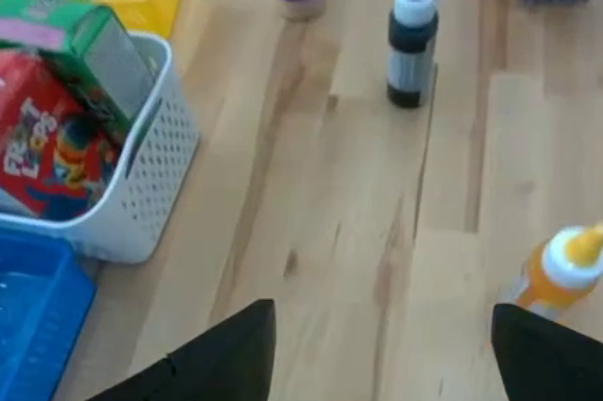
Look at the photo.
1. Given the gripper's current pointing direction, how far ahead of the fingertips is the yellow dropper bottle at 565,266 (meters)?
0.101 meters
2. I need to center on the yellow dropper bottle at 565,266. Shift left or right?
Right
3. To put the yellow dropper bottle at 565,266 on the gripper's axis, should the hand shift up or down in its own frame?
Down
